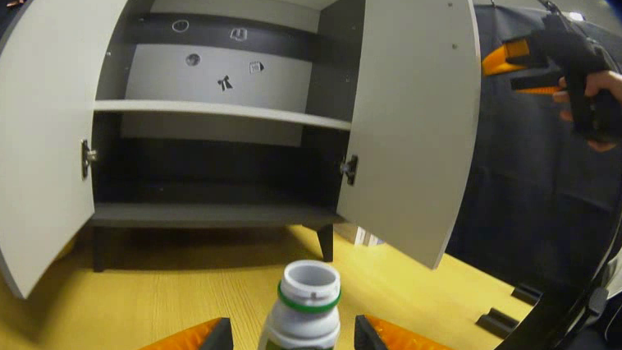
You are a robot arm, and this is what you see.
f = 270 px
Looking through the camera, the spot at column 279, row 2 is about 24.7 inches away.
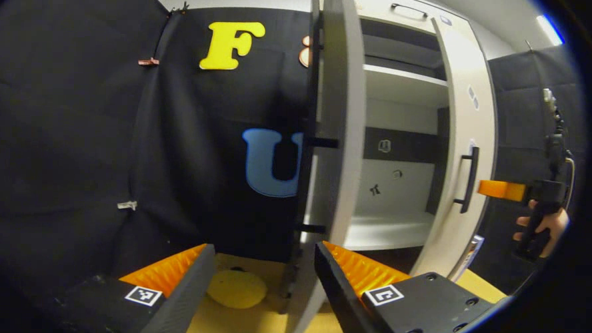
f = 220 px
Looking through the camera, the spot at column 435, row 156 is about 27.5 inches away.
